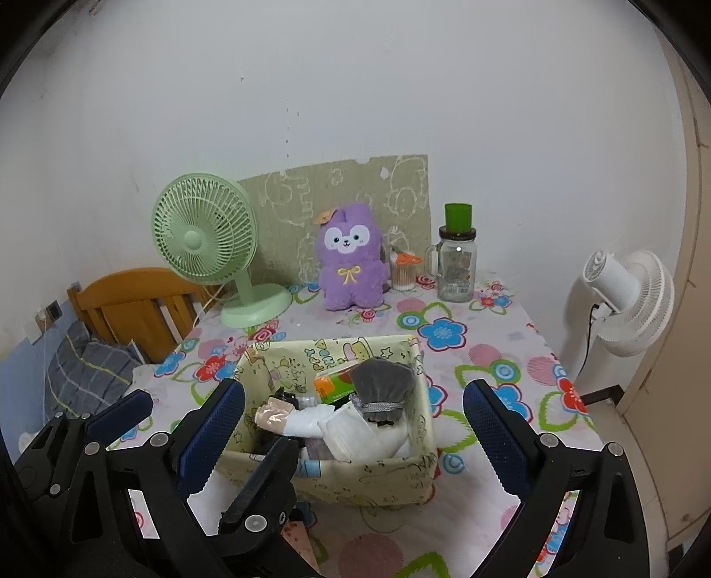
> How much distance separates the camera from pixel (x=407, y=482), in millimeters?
178 mm
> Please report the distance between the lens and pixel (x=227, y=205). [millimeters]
394 mm
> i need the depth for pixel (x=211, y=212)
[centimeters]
38.7 cm
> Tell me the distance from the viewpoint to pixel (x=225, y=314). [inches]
22.4 in
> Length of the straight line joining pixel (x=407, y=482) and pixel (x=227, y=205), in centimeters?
44.6 cm
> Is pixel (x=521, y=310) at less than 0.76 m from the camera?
yes
